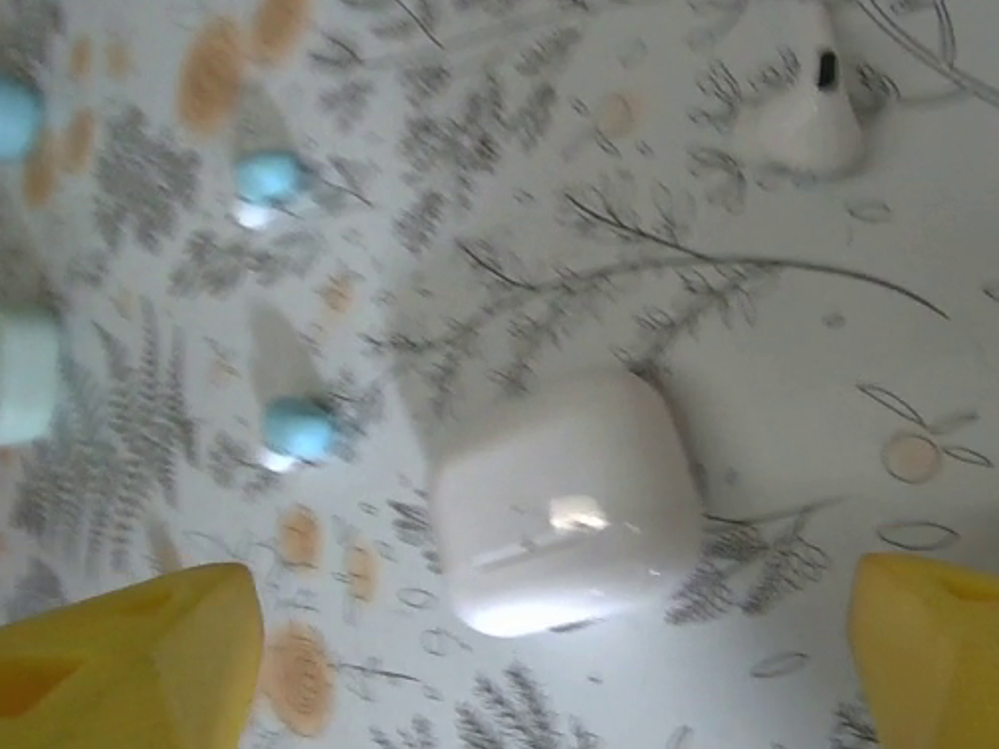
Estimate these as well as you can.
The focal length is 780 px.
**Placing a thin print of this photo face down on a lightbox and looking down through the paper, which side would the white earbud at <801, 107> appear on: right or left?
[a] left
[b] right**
a

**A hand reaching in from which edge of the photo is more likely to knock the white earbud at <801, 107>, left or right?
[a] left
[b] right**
b

